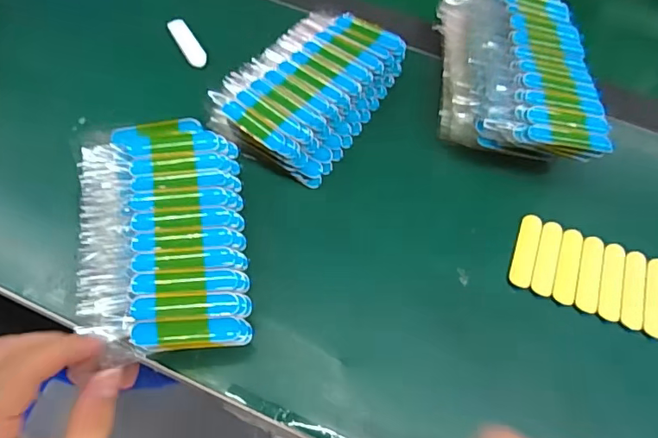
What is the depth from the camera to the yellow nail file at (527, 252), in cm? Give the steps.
Edge pixels: (533, 215), (517, 287)
True span parallel to the image plane: about 5.4 cm
Apparent span = sqrt((533 - 517)^2 + (287 - 215)^2) = 74 px
Focal length: about 490 px
Depth = focal length * true span / apparent span = 490 * 5.4 / 74 = 35.8 cm
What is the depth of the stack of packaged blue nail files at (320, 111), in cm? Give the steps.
Edge pixels: (353, 15), (255, 155)
True span parallel to the image plane: about 13.7 cm
Apparent span = sqrt((353 - 255)^2 + (155 - 15)^2) = 171 px
Depth = focal length * true span / apparent span = 490 * 13.7 / 171 = 39.3 cm
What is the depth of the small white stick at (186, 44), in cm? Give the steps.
Edge pixels: (172, 20), (203, 68)
True span parallel to the image plane: about 5.1 cm
Apparent span = sqrt((203 - 172)^2 + (68 - 20)^2) = 57 px
Depth = focal length * true span / apparent span = 490 * 5.1 / 57 = 43.8 cm
